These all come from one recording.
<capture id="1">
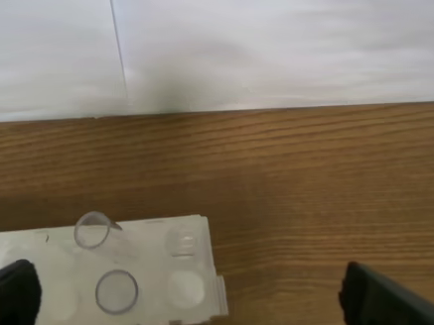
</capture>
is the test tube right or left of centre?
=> left
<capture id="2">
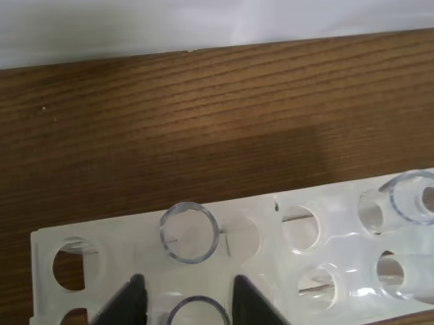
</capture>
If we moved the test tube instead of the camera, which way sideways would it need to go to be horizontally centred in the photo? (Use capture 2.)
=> left
